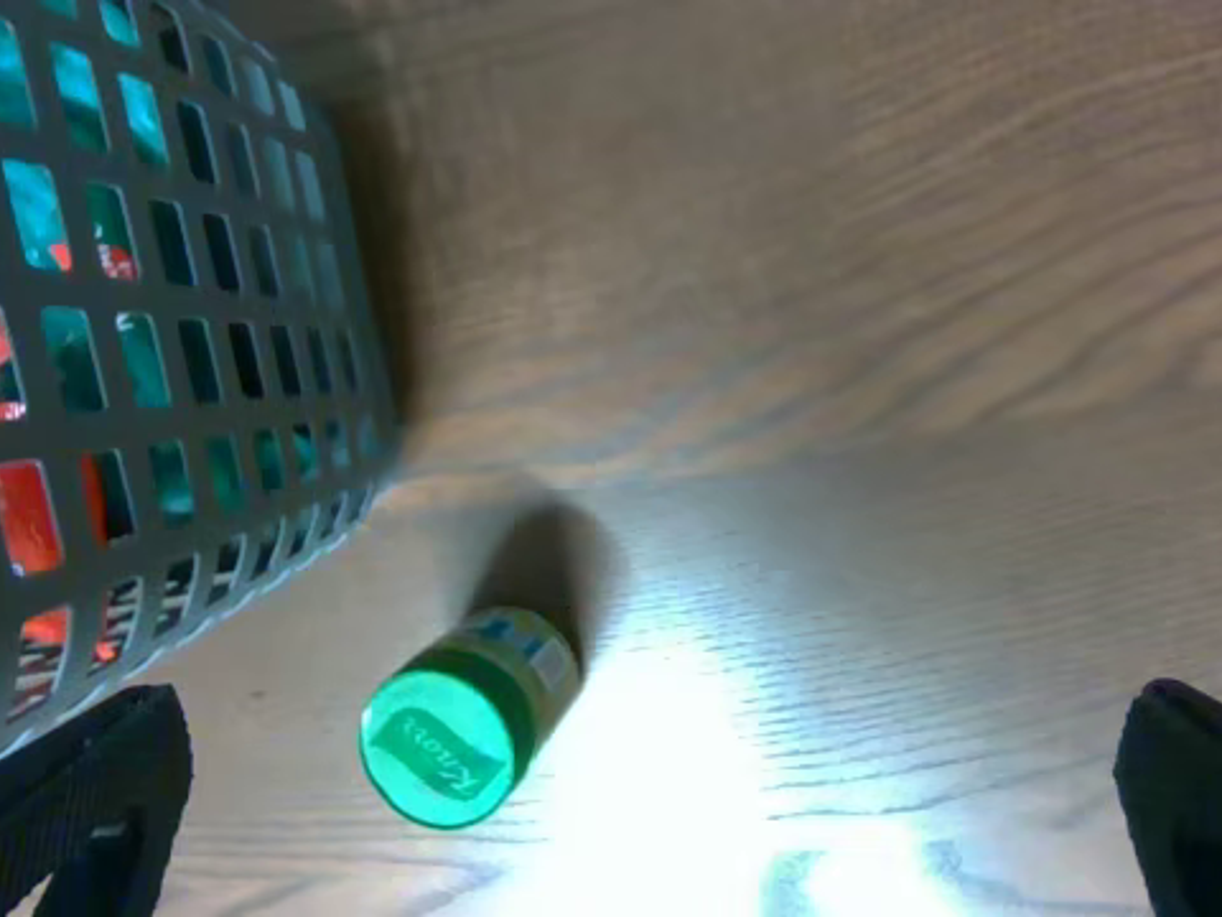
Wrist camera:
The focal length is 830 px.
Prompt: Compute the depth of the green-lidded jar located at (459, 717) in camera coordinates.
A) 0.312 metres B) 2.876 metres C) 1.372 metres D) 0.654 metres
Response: A)

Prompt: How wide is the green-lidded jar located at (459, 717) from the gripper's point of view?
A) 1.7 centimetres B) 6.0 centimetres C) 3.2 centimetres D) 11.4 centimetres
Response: B)

